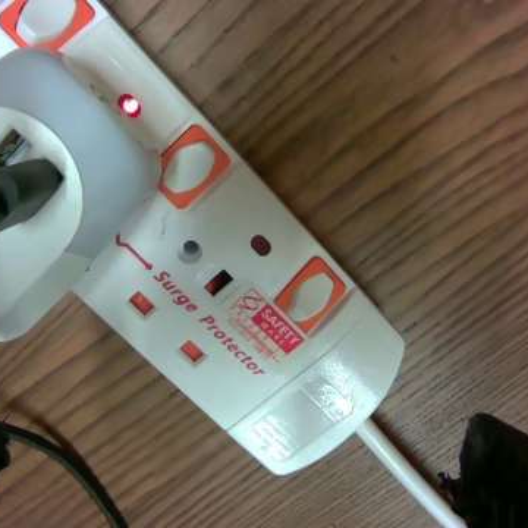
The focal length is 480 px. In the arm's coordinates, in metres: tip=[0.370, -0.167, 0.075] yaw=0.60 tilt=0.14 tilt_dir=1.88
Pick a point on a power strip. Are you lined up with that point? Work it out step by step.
Power strip: pixel (219, 288)
Where the gripper would land: (227, 321)
Error right in the image ≈ -0.002 m
Error up in the image ≈ 0.011 m
Image right, in the arm's axes = (cos(yaw), sin(yaw)) = (cos(0.60), sin(0.60)) = (0.825, 0.565)
Image up, in the arm's axes = (-sin(yaw), cos(yaw)) = (-0.565, 0.825)
Move = error right · image right + error up · image up = -0.002 · (0.825, 0.565) + 0.011 · (-0.565, 0.825) = (-0.008, 0.008) m
Target = tip + move = (0.370, -0.167) + (-0.008, 0.008) = (0.362, -0.159) m
Length of the move = √((-0.008)² + 0.008²) = 0.011 m
Lined up (within 0.02 m)? 0.011 < 0.02, so yes
